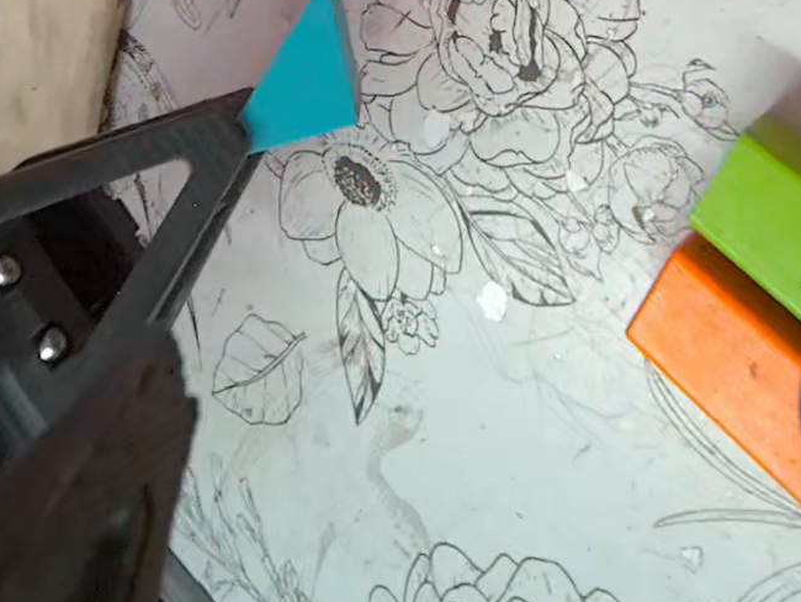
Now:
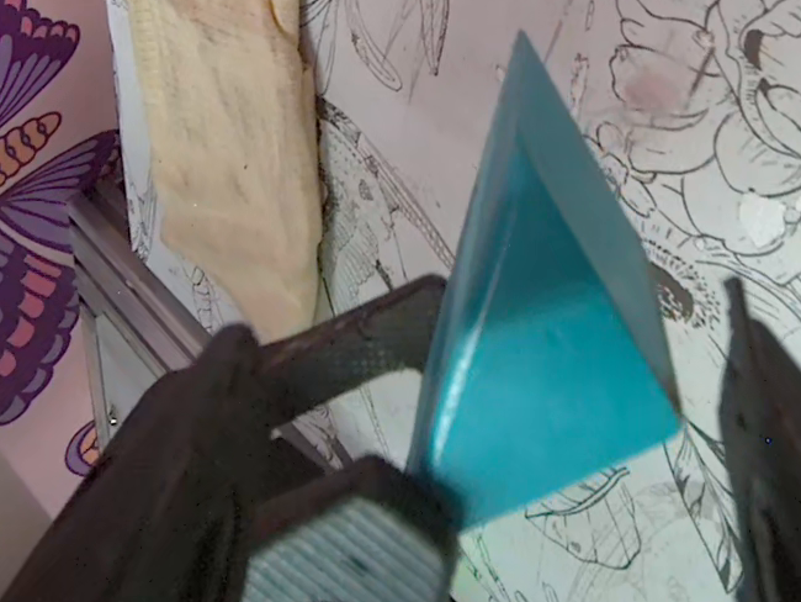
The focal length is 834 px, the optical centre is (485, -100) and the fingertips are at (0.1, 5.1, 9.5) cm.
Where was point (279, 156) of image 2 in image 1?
[74, 75]
